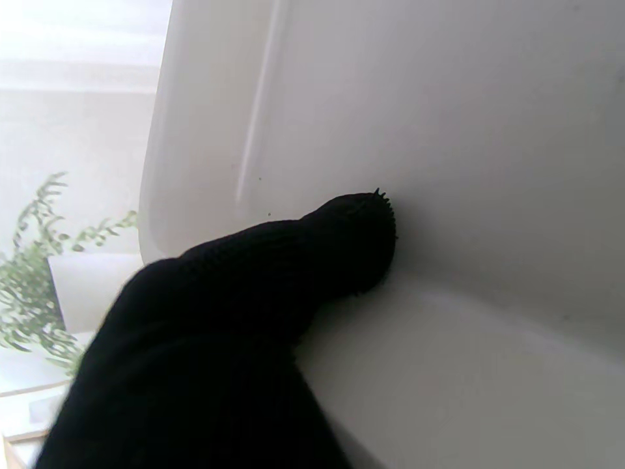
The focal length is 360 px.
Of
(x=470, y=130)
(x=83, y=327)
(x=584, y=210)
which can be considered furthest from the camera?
(x=83, y=327)

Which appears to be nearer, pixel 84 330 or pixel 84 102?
pixel 84 102

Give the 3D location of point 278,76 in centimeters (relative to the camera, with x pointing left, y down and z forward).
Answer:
(1.5, -7.1, 16.1)

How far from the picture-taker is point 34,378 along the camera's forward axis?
0.921 feet

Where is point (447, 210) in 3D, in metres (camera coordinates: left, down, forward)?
(-0.035, -0.006, 0.091)

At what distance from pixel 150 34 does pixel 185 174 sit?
0.127 m

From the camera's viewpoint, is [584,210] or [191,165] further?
[191,165]

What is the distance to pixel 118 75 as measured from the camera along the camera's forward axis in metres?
0.234

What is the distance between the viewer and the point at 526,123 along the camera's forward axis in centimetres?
7.8

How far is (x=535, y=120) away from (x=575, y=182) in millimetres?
17

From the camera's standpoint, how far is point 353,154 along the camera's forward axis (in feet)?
0.397

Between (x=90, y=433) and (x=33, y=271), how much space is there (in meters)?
0.264

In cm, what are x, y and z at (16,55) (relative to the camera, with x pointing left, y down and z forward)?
(17.3, -10.5, 21.3)

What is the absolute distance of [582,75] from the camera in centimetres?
7.0

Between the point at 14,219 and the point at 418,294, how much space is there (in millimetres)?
267

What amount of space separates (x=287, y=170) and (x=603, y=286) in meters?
0.114

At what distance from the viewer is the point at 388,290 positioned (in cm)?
9.7

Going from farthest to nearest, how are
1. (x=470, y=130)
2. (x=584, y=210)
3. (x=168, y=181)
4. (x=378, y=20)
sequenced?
(x=168, y=181), (x=378, y=20), (x=470, y=130), (x=584, y=210)

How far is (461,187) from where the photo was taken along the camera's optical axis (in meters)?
0.089

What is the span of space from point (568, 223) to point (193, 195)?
150mm

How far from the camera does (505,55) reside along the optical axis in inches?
3.29

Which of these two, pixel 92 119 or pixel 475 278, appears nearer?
pixel 475 278

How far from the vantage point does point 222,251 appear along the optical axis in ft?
0.226
